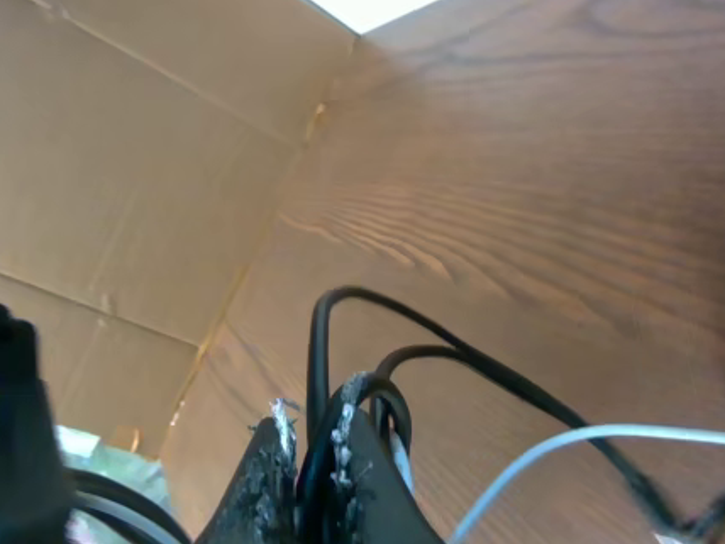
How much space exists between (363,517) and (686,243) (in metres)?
0.326

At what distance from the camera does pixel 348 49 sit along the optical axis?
93.2 centimetres

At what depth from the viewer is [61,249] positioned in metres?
0.795

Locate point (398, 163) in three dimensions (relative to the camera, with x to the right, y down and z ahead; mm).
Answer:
(40, -125, 639)

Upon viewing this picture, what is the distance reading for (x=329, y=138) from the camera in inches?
33.37

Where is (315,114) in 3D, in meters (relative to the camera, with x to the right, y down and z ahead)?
(-0.082, -0.269, 0.932)

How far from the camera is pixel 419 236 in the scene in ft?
1.797

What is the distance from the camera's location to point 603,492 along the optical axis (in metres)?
0.309

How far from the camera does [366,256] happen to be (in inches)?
24.01

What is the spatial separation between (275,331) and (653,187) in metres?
0.490

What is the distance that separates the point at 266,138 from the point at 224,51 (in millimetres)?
150

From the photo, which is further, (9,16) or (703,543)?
(9,16)

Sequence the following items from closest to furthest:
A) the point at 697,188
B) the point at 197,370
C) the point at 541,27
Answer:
the point at 697,188 → the point at 541,27 → the point at 197,370

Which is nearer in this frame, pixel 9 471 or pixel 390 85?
pixel 9 471

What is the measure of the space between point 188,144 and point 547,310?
65.2 cm

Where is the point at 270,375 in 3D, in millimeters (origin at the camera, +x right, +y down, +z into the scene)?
(-117, 130, 684)

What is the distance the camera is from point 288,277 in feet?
2.501

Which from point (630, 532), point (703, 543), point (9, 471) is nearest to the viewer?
point (9, 471)

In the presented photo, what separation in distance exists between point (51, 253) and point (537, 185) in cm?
70.2

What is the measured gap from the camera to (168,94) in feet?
2.691

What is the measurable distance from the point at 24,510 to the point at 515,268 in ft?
1.258

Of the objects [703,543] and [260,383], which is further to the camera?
[260,383]

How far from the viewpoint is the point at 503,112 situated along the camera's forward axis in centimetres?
51.7
